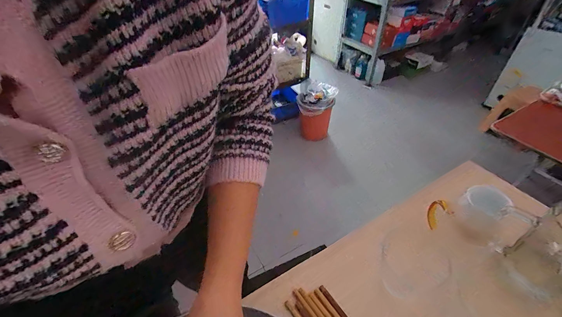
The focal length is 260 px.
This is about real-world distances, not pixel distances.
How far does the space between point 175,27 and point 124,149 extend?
0.086 meters

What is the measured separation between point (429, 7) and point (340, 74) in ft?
2.718

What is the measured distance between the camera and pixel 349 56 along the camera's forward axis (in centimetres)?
236.0

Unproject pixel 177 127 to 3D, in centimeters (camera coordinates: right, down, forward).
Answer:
(-7.8, -2.4, 19.7)

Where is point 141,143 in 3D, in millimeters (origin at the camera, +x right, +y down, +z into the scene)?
(-94, -10, 175)

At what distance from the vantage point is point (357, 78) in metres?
2.363

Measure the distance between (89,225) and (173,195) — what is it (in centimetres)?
6.4

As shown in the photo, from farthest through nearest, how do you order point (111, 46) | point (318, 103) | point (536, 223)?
point (318, 103), point (536, 223), point (111, 46)

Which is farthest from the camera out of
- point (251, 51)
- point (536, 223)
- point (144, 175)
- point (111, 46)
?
point (536, 223)

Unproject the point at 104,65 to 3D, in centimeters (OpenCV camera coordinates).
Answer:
(-10.2, -5.3, 15.0)

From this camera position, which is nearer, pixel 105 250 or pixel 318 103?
pixel 105 250

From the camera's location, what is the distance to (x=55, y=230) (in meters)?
0.162

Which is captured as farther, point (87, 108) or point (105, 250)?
point (105, 250)

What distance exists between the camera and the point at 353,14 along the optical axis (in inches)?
85.76

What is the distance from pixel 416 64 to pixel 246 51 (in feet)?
7.321

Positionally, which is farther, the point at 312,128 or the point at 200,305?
the point at 312,128

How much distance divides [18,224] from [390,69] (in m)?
2.385

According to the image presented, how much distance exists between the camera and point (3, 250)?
0.142m

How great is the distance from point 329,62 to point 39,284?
8.841 feet

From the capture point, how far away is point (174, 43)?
0.172m

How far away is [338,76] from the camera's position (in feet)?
8.236

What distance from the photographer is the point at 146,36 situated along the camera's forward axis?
15.8cm

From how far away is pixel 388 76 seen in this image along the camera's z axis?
2165mm
